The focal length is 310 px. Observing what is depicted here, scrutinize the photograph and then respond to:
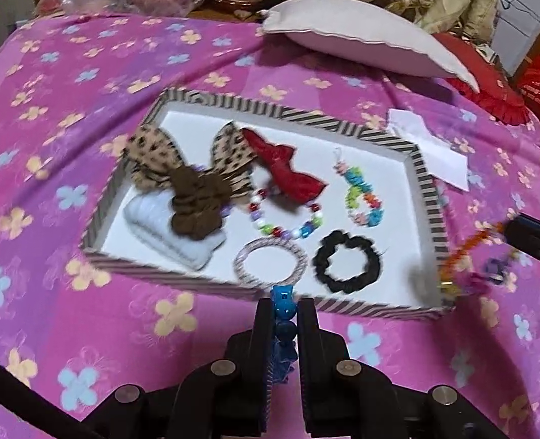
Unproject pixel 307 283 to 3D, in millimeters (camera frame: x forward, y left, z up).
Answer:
(269, -33, -56)

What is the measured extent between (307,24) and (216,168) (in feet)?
0.984

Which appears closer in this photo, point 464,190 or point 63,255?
point 63,255

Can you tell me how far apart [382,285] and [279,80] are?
1.140ft

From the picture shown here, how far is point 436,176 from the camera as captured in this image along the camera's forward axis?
372 mm

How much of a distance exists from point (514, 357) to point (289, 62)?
22.11 inches

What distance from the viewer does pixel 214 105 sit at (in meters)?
0.359

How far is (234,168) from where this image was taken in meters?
0.303

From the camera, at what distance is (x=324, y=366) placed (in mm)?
79

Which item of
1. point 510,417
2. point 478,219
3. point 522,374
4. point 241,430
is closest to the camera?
point 241,430

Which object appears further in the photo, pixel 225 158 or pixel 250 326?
pixel 225 158

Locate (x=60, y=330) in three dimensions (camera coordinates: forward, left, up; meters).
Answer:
(0.205, 0.178, -0.090)

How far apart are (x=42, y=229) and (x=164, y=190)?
142 mm

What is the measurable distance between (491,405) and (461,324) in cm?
10.2

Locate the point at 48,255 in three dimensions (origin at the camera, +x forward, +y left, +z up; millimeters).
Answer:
(237, 210, -32)

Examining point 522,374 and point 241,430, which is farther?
point 522,374

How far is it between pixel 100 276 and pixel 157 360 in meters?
0.089

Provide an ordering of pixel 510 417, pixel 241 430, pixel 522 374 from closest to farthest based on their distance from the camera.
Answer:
pixel 241 430, pixel 510 417, pixel 522 374

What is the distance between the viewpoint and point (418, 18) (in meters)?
0.773

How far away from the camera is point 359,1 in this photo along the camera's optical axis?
0.493m

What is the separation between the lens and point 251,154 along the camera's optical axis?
317 mm

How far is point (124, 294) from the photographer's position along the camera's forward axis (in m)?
0.236

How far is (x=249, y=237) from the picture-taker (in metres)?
0.286
